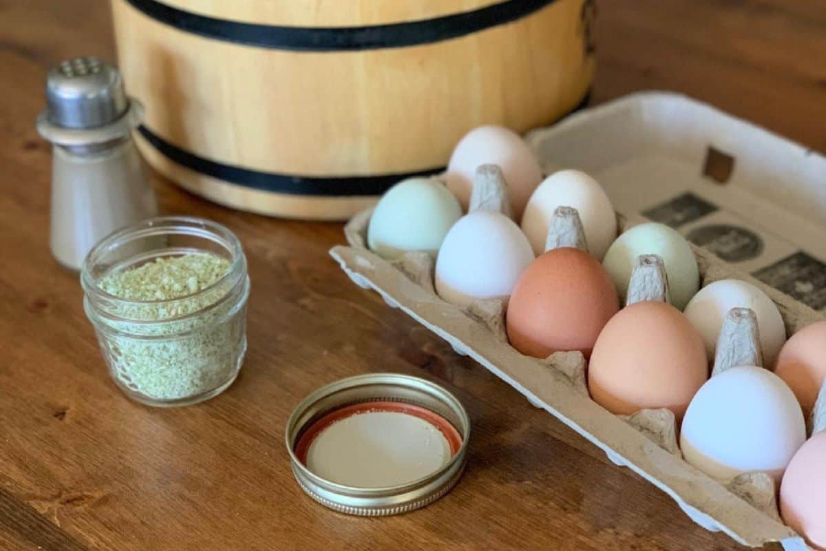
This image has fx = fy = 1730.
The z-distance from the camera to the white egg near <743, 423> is 61.5 cm.
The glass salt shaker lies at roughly 77.1 cm from the camera.
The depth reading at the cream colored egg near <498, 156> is 76.4 cm.
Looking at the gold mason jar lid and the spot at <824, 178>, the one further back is the spot at <824, 178>.
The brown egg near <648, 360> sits 64.1 cm from the camera.
